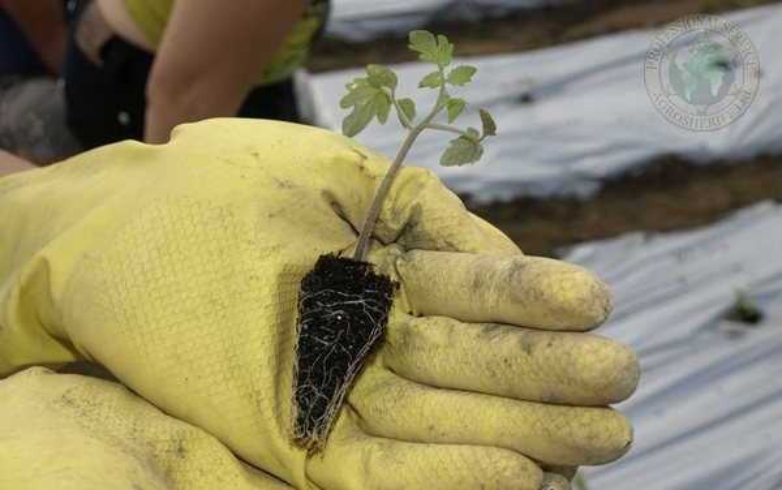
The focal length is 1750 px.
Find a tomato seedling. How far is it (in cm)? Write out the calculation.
Position in the image: (352, 280)
Endpoints: (297, 441), (442, 38)
Apparent span = sqrt((442 - 297)**2 + (441 - 38)**2) = 428 px
Actual span ~ 14.9 cm
Depth = focal length * actual span / apparent span = 1750 * 14.9 / 428 = 60.9 cm
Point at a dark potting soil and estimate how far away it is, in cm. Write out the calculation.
Position in the image: (335, 339)
Endpoints: (304, 446), (356, 261)
Apparent span = sqrt((356 - 304)**2 + (446 - 261)**2) = 192 px
Actual span ~ 6.6 cm
Depth = focal length * actual span / apparent span = 1750 * 6.6 / 192 = 60.2 cm
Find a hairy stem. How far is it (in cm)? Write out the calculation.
Position in the image: (392, 173)
Endpoints: (353, 257), (442, 69)
Apparent span = sqrt((442 - 353)**2 + (257 - 69)**2) = 208 px
Actual span ~ 7.4 cm
Depth = focal length * actual span / apparent span = 1750 * 7.4 / 208 = 62.3 cm
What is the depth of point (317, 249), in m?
0.63
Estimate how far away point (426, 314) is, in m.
0.63
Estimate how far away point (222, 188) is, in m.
0.63
